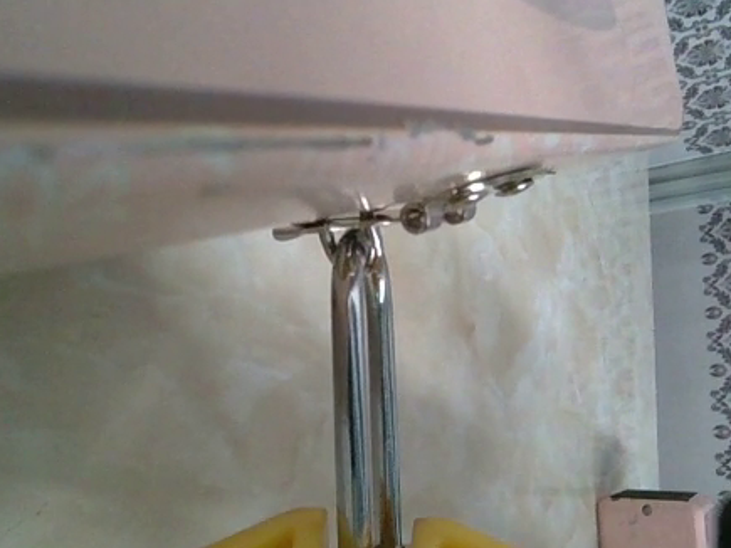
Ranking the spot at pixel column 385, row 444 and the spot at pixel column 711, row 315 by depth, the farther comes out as the spot at pixel column 711, row 315.
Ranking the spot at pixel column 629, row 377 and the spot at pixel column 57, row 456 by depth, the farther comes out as the spot at pixel column 629, row 377.
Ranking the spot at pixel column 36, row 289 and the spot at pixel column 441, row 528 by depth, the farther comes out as the spot at pixel column 36, row 289.
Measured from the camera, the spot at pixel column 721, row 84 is 61 cm away.
